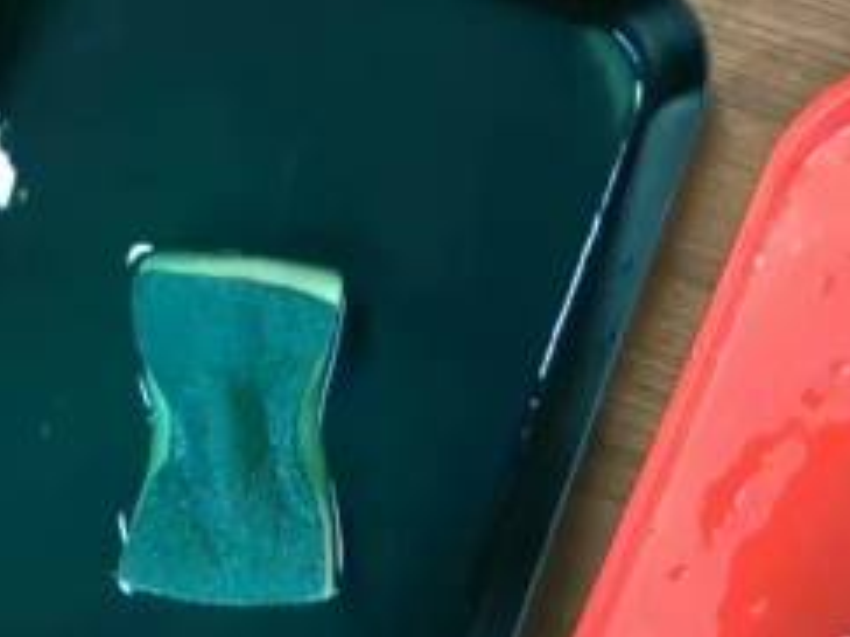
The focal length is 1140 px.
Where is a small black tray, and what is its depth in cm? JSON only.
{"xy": [407, 134], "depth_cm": 31.2}
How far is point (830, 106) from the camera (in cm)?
30.7
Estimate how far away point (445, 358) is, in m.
0.32
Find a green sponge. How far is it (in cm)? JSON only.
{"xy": [236, 428], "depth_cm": 29.1}
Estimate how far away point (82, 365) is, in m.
0.31
